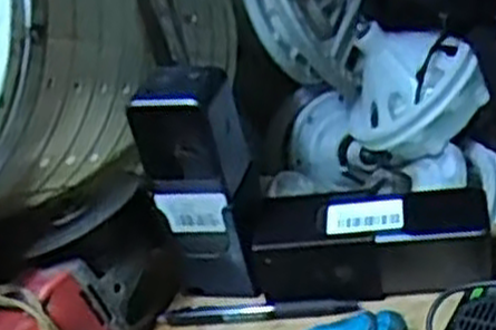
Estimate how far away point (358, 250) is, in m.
0.582
